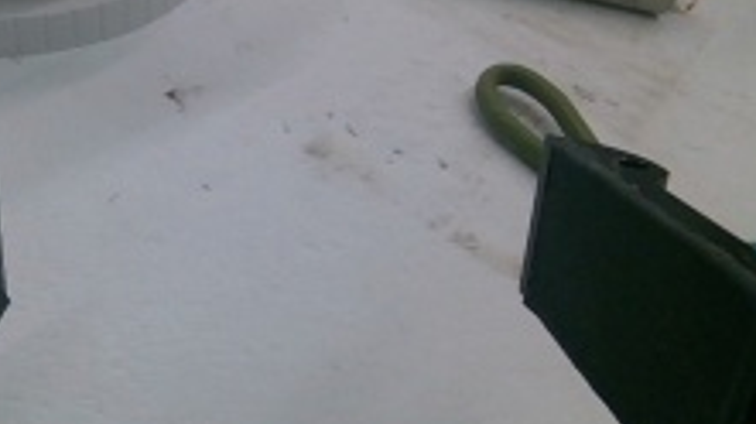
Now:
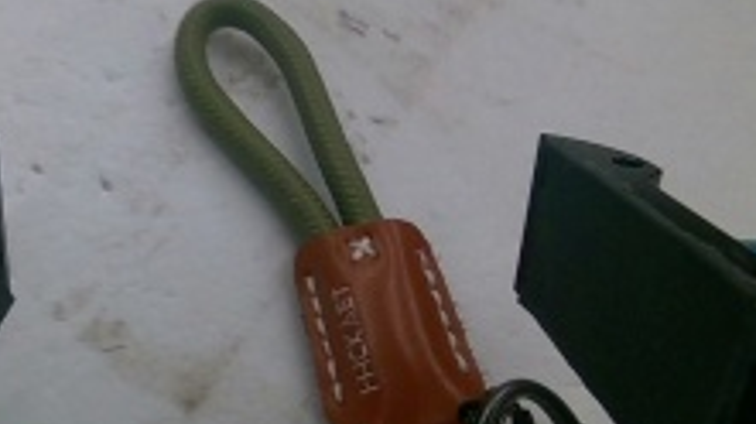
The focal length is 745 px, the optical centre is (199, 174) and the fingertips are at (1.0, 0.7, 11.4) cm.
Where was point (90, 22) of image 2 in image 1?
[410, 75]
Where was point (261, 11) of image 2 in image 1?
[534, 76]
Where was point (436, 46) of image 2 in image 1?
[644, 112]
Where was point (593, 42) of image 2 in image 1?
out of view
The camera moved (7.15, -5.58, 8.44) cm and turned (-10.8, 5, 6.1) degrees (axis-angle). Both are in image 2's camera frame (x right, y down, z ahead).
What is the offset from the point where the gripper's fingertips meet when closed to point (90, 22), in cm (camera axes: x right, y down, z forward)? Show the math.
Same point in image 1: (410, 75)
Lens distortion: small
Without the rotation = (410, 75) rotated by (10.8, -5, -6.1) degrees = (330, -89)
Shift in x = 330 - 90 = 240 px
Pixels from centre = 330 - 199 = 131 px
Depth = (focal length * move right - pixels from centre * move ahead) / shift = (745 * 7.15 - 131 * 8.44) / 240 = (5326.75 - 1105.64) / 240 = 4221.11 / 240 = 17.6 cm
Right of the camera = (x - centre x) * depth / focal length = (90 - 199) * 17.6 / 745 = -2.6 cm
Down from the camera = (y - centre y) * depth / focal length = (22 - 174) * 17.6 / 745 = -3.6 cm
From the fingertips = (right, down, depth) - fingertips = (-2.6, -3.6, 17.6) - (1.0, 0.7, 11.4) = (-3.6, -4.3, 6.2) cm
Between the fingers? no
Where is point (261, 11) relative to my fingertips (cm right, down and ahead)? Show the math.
Same point in image 1: (534, 76)
Lens distortion: small
Without the rotation = (534, 76) rotated by (10.8, -5, -6.1) degrees = (453, -99)
Shift in x = 453 - 261 = 192 px
Pixels from centre = 453 - 199 = 254 px
Depth = (focal length * move right - pixels from centre * move ahead) / shift = (745 * 7.15 - 254 * 8.44) / 192 = (5326.75 - 2143.76) / 192 = 3182.99 / 192 = 16.6 cm
Right of the camera = (x - centre x) * depth / focal length = (261 - 199) * 16.6 / 745 = 1.4 cm
Down from the camera = (y - centre y) * depth / focal length = (11 - 174) * 16.6 / 745 = -3.6 cm
From the fingertips = (right, down, depth) - fingertips = (1.4, -3.6, 16.6) - (1.0, 0.7, 11.4) = (0.4, -4.3, 5.2) cm
Between the fingers? no
